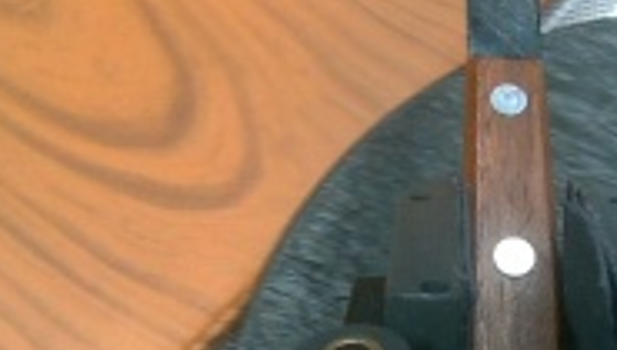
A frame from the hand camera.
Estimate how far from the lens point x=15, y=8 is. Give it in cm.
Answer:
about 24.3 cm
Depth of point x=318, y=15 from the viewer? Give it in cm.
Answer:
about 21.9 cm
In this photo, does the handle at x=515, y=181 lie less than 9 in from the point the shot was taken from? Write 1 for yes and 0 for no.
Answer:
1
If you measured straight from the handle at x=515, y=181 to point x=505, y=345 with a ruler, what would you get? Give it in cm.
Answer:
about 2.2 cm
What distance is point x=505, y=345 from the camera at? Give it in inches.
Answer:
about 3.4 in
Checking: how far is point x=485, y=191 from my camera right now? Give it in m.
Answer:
about 0.095 m
